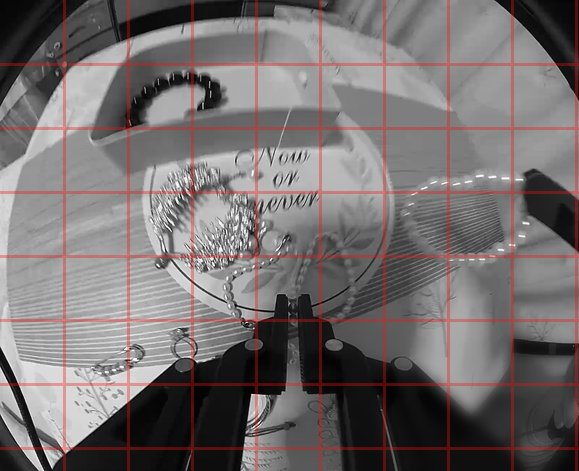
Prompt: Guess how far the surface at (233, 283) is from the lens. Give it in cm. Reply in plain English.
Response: Depth: 13.8 centimetres.

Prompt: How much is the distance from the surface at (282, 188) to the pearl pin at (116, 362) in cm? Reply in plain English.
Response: 18.0 centimetres

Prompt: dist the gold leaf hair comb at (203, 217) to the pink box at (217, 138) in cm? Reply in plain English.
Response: Just about 5.4 centimetres.

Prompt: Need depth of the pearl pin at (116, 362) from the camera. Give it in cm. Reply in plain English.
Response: The depth is 10.8 centimetres.

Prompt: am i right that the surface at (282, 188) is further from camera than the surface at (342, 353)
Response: Yes

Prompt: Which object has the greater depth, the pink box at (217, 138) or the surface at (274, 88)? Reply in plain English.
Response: The surface at (274, 88) is deeper.

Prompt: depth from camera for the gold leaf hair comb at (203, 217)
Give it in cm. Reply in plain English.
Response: Somewhere near 14.0 centimetres.

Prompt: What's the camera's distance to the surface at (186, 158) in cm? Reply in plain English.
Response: Maybe 13.8 centimetres.

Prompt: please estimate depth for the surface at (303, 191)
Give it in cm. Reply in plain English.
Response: Approximately 15.9 centimetres.

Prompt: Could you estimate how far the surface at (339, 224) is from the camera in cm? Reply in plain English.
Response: I'd say 16.0 centimetres.

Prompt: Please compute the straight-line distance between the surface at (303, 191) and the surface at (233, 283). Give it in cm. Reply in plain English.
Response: Estimated: 8.1 centimetres.

